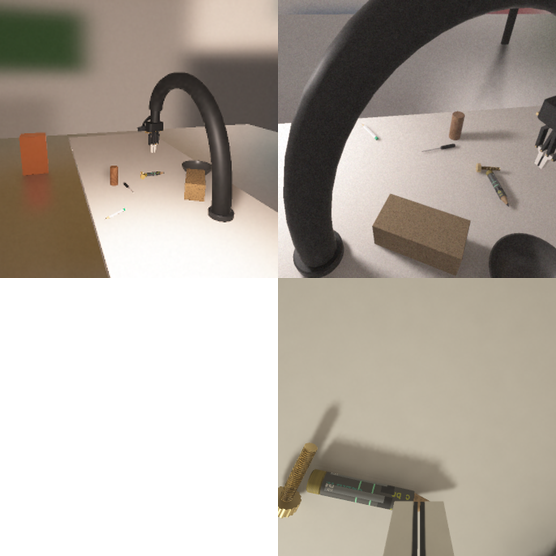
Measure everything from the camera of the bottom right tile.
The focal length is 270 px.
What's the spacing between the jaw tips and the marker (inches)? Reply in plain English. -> Measured from the fingertips, the marker is 4.3 inches away.
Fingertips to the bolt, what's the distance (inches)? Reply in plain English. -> The distance separating the bolt from the fingertips is 5.7 inches.
